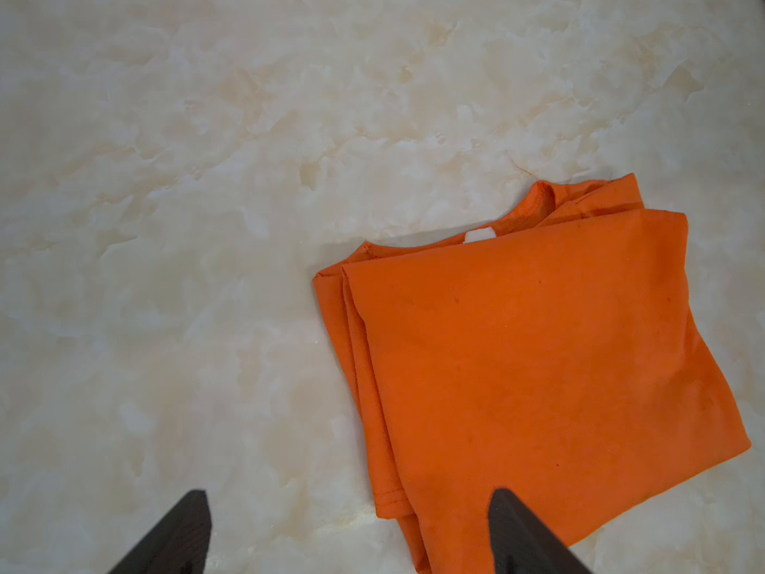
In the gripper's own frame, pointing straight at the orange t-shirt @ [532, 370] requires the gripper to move down.
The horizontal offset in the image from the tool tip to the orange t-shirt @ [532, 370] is 0.118 meters to the right.
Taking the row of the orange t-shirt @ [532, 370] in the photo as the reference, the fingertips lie below it.
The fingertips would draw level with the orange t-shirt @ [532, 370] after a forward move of 0.135 meters.
